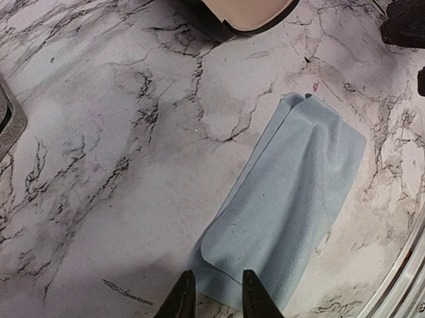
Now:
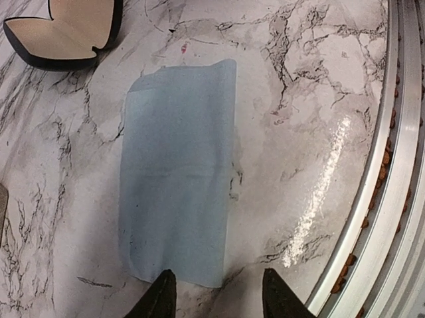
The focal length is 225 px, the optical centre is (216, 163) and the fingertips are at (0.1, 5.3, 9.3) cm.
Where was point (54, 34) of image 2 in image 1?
out of view
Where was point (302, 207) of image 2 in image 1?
[355, 275]
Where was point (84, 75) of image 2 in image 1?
[199, 42]
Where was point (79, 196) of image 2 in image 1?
[148, 184]
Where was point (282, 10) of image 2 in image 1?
[389, 99]
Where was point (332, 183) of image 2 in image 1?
[377, 263]
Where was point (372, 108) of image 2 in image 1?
[416, 214]
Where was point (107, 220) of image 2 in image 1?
[182, 231]
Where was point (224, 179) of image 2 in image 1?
[319, 235]
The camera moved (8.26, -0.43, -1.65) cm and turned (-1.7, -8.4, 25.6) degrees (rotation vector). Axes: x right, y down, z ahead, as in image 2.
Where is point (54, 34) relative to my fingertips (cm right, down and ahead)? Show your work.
Match in image 1: out of view, so can't triangulate
Depth by eye ≈ 16.6 cm
Right of the camera ≈ -17.1 cm
Down from the camera ≈ -13.6 cm
Offset = (right, down, depth) - fingertips = (-17.1, -13.6, 16.6) - (0.1, 5.3, 9.3) = (-17.2, -18.9, 7.3) cm
Between the fingers? no
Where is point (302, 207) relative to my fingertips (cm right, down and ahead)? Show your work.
Match in image 1: (355, 275)
Lens distortion: too large to triangulate
Depth by eye ≈ 11.9 cm
Right of the camera ≈ 4.9 cm
Down from the camera ≈ 2.5 cm
Offset = (right, down, depth) - fingertips = (4.9, 2.5, 11.9) - (0.1, 5.3, 9.3) = (4.8, -2.8, 2.6) cm
Between the fingers? no
